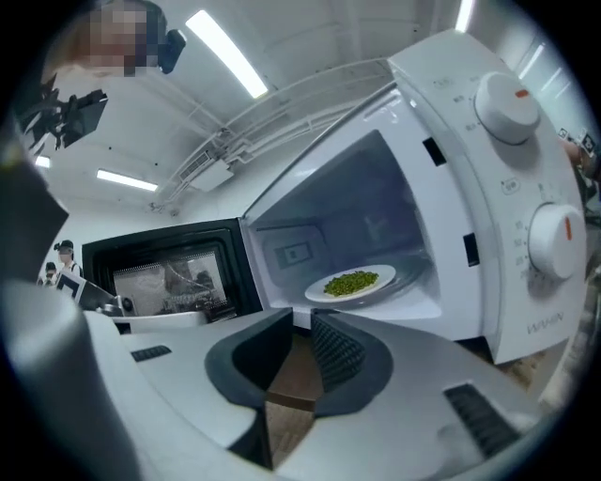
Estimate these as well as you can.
(1) camera to the spot at pixel (321, 259) longer than camera to the spot at pixel (310, 105)?
Solution: No
(2) Which is more close to camera, the spot at pixel (337, 169) or the spot at pixel (346, 260)?
Solution: spot at pixel (337, 169)
(3) Do you have the plate in sight?
Solution: Yes
